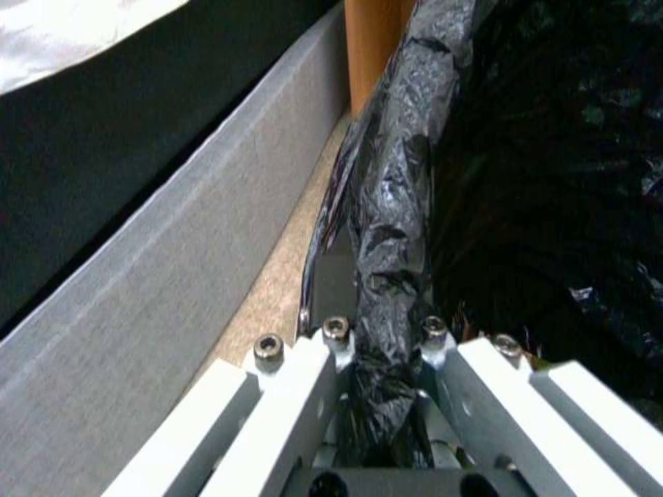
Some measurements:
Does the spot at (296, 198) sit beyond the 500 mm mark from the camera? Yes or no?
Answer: yes
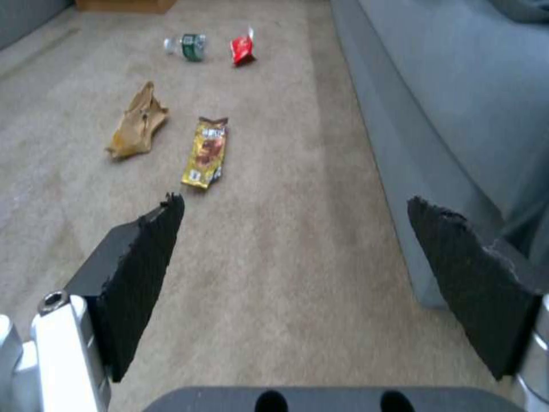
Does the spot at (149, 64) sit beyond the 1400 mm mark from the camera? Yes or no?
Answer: no
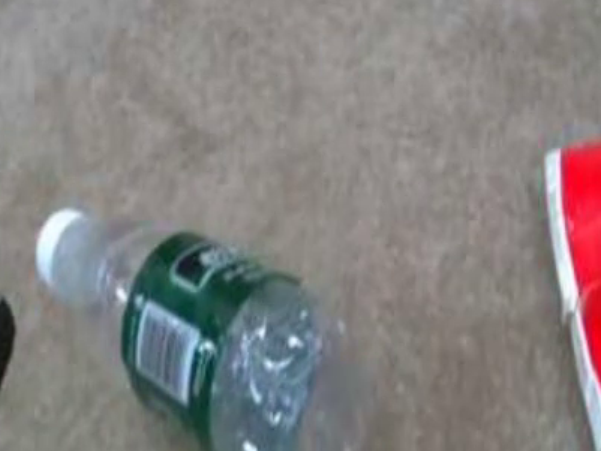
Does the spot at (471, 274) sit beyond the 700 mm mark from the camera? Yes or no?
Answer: no
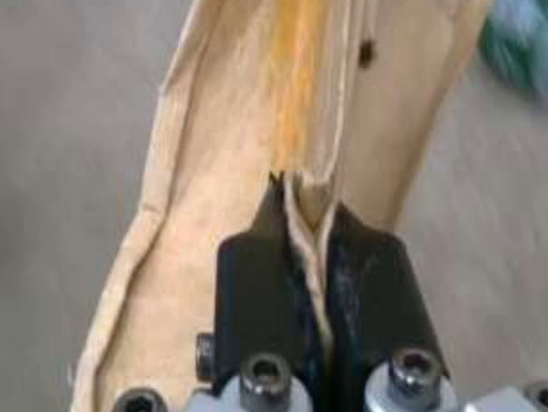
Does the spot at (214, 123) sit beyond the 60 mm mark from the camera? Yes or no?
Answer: yes
